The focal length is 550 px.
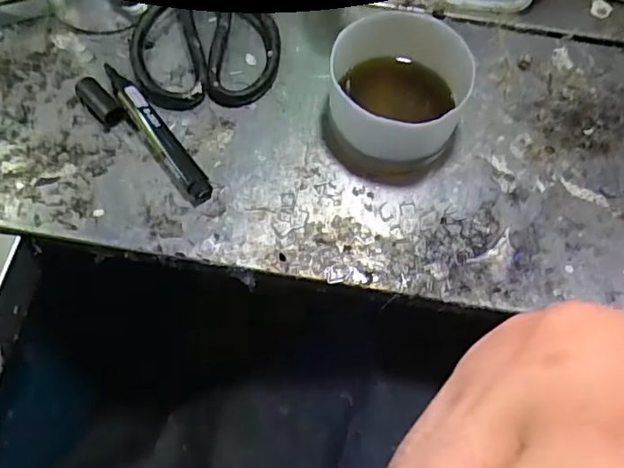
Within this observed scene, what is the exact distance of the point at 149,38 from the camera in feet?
1.40

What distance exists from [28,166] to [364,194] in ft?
0.74

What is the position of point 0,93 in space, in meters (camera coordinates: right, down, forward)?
(-0.220, -0.099, 0.405)

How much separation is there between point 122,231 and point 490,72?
29.6 cm

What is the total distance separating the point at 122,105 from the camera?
1.272 feet

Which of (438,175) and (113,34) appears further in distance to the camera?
(113,34)

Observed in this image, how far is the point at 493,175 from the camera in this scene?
0.39 meters

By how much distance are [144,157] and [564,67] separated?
32.9cm

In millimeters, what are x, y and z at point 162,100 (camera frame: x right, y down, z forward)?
(-106, -95, 401)

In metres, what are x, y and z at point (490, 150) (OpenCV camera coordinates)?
(0.130, -0.061, 0.396)

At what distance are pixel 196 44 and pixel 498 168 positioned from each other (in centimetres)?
23.9

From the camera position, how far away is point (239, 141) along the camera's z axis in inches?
15.56

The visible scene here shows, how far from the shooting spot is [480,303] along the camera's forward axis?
1.154ft

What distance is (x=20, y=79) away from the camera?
1.347 ft

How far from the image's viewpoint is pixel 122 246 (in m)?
0.36

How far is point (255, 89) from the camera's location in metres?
0.41

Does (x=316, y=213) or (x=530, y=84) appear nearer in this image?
(x=316, y=213)

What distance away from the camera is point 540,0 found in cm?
46.0

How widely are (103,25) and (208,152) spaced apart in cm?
13.6

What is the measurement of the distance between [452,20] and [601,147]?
16.1cm

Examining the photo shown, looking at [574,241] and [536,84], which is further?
[536,84]
